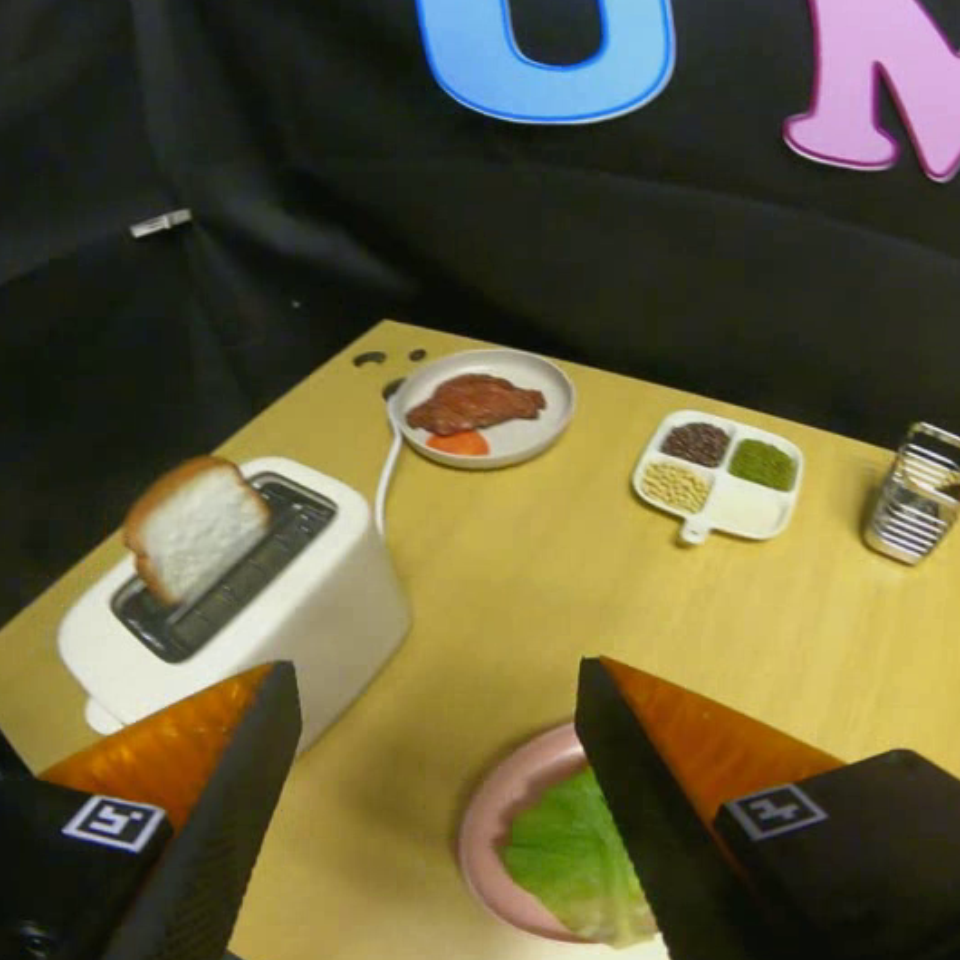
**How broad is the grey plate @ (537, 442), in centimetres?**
20.9

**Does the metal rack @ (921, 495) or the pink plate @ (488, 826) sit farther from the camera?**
metal rack

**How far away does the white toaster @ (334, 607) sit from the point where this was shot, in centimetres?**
33.8

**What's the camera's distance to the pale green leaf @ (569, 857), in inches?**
10.3

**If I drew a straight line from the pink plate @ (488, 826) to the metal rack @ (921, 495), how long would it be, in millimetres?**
463

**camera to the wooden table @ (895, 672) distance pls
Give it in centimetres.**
33.1

